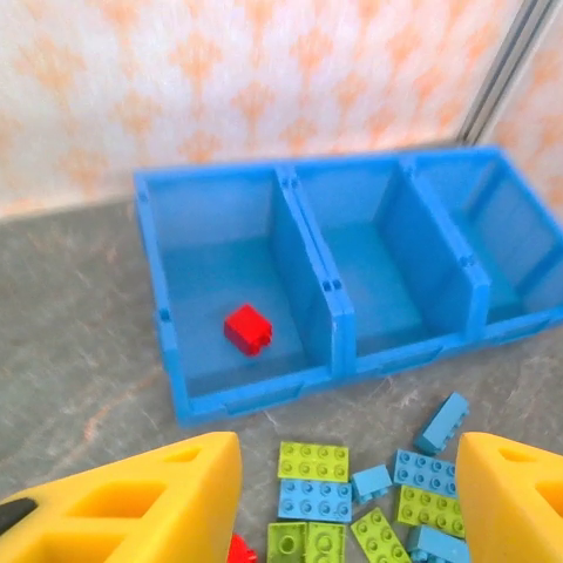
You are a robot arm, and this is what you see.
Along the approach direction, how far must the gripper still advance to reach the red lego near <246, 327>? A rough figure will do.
Around 33 centimeters
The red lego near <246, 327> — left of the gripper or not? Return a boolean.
True
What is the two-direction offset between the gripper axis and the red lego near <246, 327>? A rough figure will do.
10 centimeters left; 17 centimeters down
